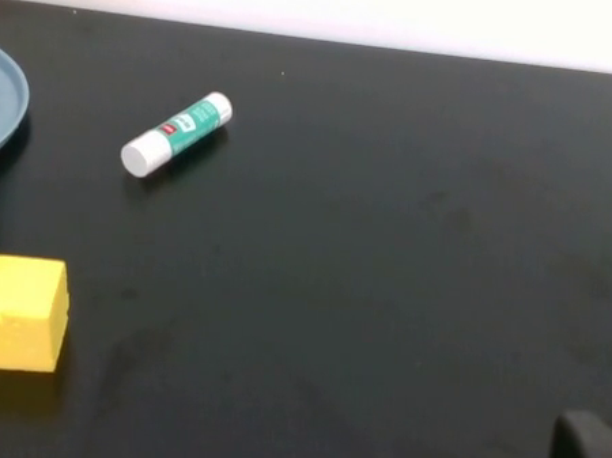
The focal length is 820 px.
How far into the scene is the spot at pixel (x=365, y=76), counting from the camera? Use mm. 601
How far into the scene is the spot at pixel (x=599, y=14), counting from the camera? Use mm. 624
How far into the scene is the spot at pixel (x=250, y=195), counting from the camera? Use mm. 479
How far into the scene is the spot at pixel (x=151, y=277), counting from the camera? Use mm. 416
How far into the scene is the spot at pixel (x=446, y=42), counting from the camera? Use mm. 641
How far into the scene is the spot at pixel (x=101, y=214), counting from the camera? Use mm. 446
